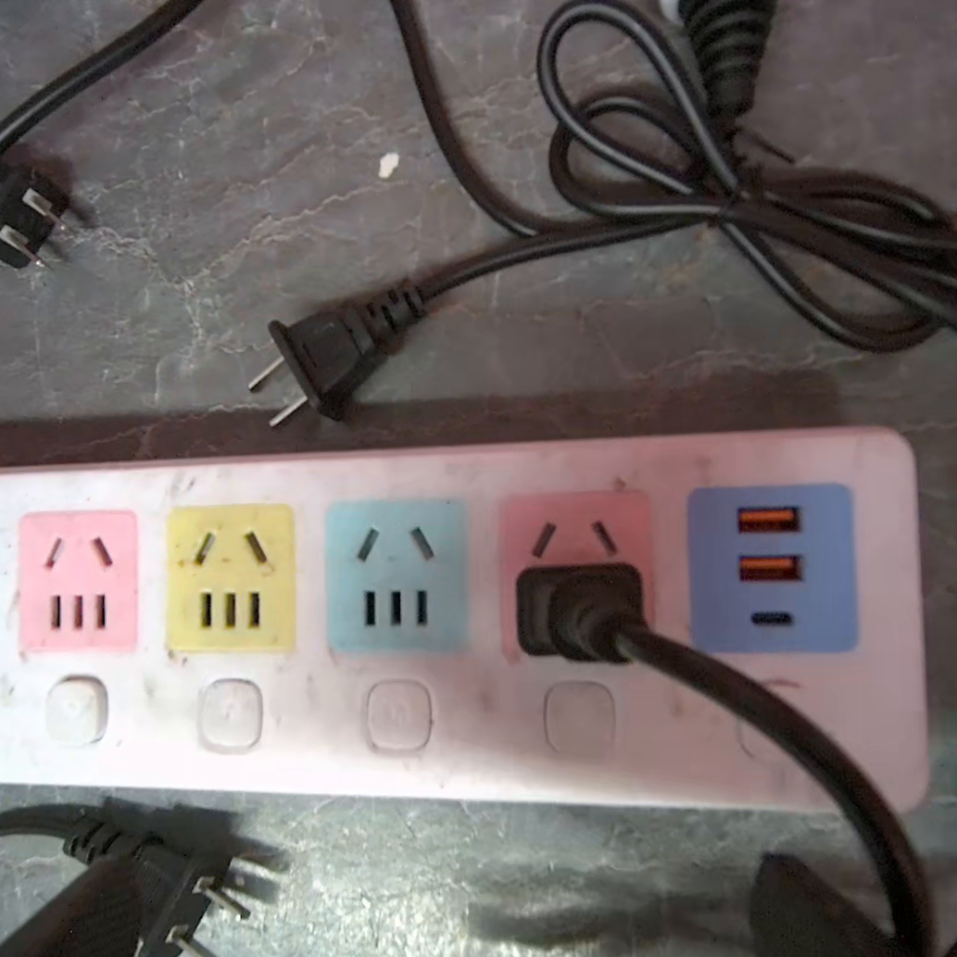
Operator: If the blue USB block seen at (772, 538) and the black plug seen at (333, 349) got mixed up and traded places, where would the blue USB block seen at (772, 538) sit relative to the black plug afterward, right or left?
Robot: left
Operator: If something were placed exactly halfway between the black plug and the blue USB block seen at (772, 538), would it appear to the right of the black plug?
Robot: yes
Operator: The left gripper takes the power strip and the right gripper takes the blue USB block seen at (772, 538), both held across their width. Which gripper is opened further, right arm or left arm?
Robot: left arm
Operator: Comparing the blue USB block seen at (772, 538) with the power strip, is it an error to call the blue USB block seen at (772, 538) the smaller one?
Robot: no
Operator: If the image is covered over from the top downward, is the blue USB block seen at (772, 538) hidden before the black plug?
Robot: no
Operator: Were the photo reflected across its vertical midline, where would the power strip end up, left or right?
Robot: right
